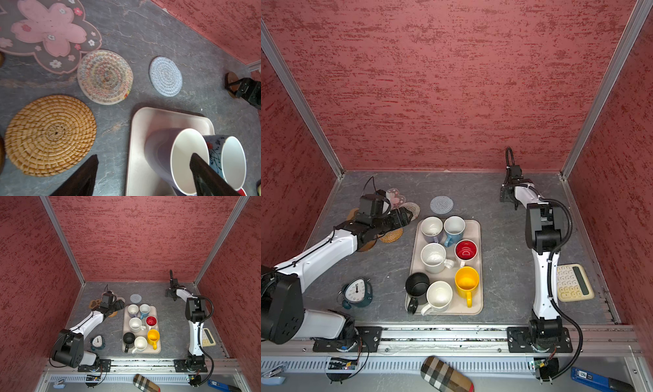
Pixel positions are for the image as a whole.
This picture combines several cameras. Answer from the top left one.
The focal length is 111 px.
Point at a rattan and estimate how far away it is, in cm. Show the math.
Location: (50, 135)
Edges: (28, 104), (72, 166)
Apparent size = √((72 - 28)² + (166 - 104)²) = 76 px
True size ≈ 10.6 cm
Distance from the camera = focal length · true size / apparent size = 111 · 10.6 / 76 = 15.5 cm
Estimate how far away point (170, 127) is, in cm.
27.2
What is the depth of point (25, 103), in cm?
15.9
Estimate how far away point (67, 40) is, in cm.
20.0
